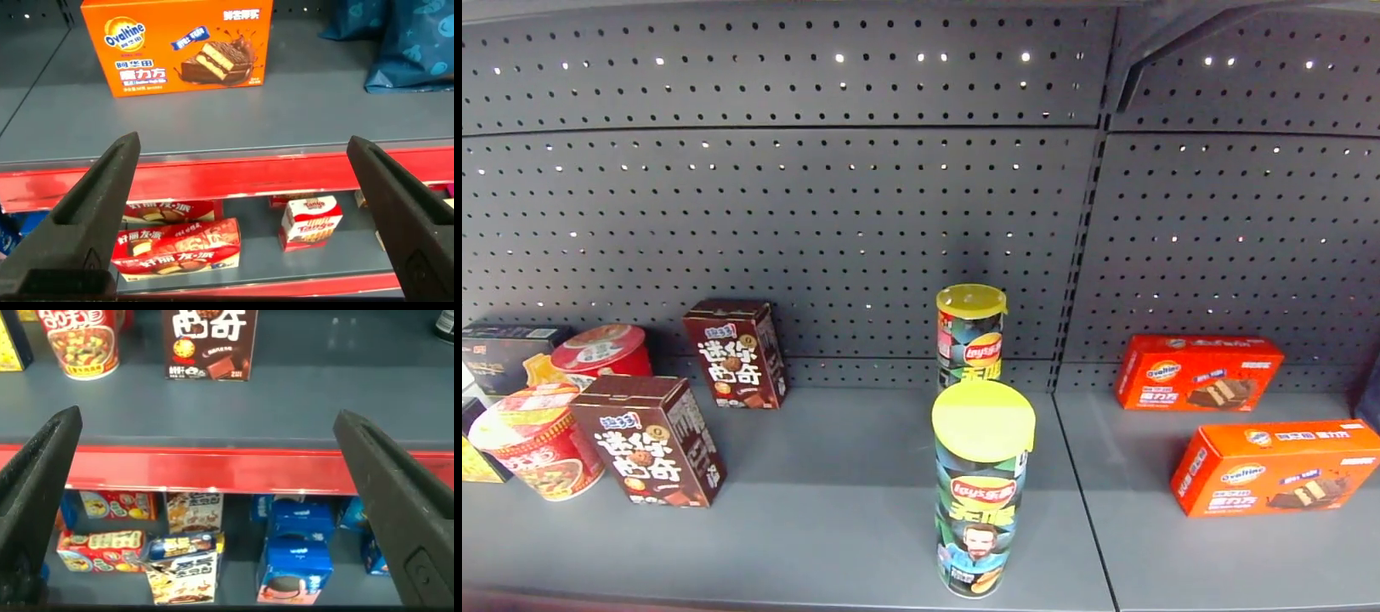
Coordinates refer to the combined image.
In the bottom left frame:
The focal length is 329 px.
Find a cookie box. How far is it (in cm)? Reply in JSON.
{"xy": [208, 315], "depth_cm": 30.6}
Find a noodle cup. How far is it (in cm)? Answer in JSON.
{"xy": [79, 315], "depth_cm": 31.3}
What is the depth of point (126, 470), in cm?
29.7
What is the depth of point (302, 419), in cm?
30.2
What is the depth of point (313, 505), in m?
0.55
